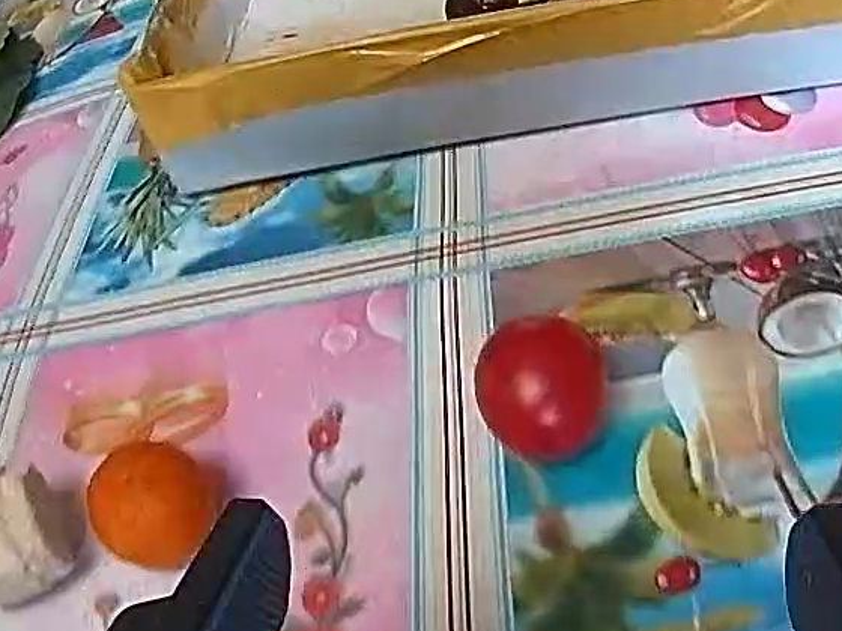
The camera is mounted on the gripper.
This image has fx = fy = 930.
Input: Is the red fruit at <539, 385> narrow enough to fit in the gripper, which opens to 7 centimetres?
Output: yes
Input: To place the red fruit at <539, 385> at the gold-rimmed box at <548, 54>, would a person move it down or up in the picture?
Output: up
